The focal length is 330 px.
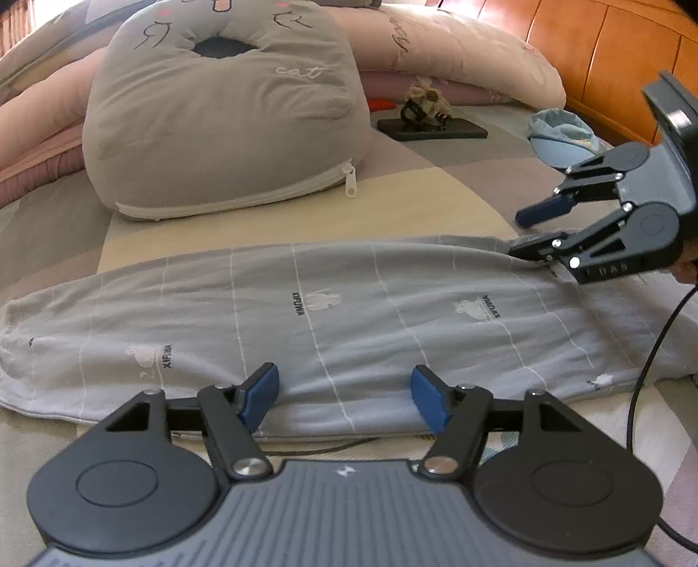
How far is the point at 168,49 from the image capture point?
0.758 feet

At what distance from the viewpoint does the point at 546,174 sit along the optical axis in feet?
1.156

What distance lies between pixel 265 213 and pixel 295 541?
24.4 centimetres

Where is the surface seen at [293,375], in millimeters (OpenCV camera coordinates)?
(-26, 39, 156)

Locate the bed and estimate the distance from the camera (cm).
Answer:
(306,218), 24.9 cm

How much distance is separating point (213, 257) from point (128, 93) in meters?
0.201

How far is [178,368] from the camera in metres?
0.151

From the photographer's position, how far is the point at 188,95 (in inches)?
8.83

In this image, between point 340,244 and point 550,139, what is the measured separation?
0.429m

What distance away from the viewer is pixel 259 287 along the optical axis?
19.6 cm

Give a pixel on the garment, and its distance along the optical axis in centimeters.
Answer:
[349, 319], 18.3 centimeters

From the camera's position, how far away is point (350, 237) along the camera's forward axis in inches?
9.27

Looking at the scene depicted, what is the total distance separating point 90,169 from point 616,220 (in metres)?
0.422

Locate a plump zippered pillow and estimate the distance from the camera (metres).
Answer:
(227, 122), 0.230 metres

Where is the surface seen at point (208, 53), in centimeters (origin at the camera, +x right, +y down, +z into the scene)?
(-15.3, -26.8, 26.2)

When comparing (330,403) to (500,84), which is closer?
(330,403)

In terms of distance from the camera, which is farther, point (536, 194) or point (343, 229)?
point (536, 194)

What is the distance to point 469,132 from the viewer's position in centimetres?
40.6

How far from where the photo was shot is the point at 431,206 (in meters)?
0.270

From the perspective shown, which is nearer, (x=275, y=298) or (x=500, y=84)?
(x=275, y=298)
